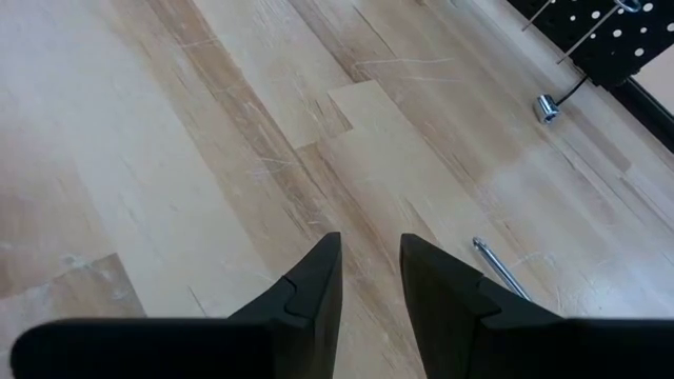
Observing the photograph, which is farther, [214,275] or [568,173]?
[568,173]

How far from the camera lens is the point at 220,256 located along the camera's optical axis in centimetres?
13.9

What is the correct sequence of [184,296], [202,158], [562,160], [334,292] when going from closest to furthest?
[334,292]
[184,296]
[202,158]
[562,160]

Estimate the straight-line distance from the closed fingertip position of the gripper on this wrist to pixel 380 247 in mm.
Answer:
63

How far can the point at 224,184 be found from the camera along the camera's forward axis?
15.6 centimetres

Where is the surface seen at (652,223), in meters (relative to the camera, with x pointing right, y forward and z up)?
(0.259, 0.282, -0.028)

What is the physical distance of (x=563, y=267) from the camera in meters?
0.213

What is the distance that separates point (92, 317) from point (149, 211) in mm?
42

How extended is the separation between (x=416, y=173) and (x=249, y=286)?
0.389ft

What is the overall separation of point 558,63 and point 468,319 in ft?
1.388

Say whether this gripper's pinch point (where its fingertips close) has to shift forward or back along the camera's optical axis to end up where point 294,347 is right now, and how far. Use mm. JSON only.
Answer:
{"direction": "back", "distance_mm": 65}

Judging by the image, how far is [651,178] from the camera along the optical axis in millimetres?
323

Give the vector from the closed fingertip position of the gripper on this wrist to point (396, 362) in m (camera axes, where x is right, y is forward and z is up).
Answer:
(0.013, 0.035, -0.055)

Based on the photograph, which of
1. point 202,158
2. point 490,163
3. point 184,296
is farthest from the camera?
point 490,163

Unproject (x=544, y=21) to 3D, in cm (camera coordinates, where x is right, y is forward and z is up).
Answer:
(20.6, 34.2, 17.1)

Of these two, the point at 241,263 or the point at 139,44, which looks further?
the point at 139,44

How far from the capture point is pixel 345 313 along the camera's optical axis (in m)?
0.147

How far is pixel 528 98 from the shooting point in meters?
0.311

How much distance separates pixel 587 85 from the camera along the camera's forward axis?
37.6 cm

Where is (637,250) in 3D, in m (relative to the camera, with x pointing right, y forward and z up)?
(0.222, 0.254, -0.045)

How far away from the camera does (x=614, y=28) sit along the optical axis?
306 millimetres

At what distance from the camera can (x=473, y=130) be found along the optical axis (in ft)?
0.826

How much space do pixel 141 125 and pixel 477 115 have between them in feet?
0.744

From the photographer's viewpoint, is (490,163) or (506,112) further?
(506,112)

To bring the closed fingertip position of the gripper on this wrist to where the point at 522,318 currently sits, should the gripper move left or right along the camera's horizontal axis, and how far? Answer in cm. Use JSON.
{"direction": "right", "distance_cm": 2.0}

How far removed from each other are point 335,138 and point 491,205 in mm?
109

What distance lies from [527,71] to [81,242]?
379 mm
